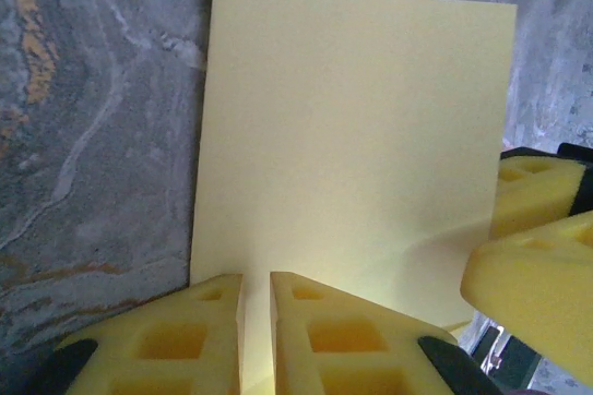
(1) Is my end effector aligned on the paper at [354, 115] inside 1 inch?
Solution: No
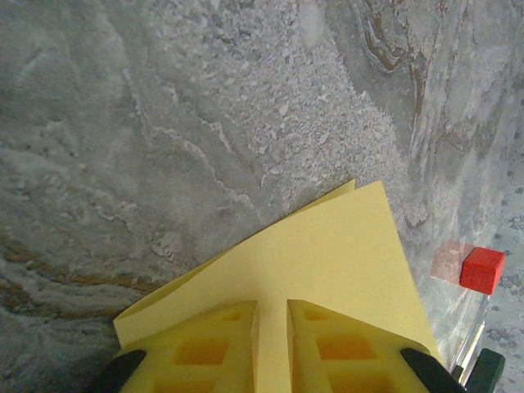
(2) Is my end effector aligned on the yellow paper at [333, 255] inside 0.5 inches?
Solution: No
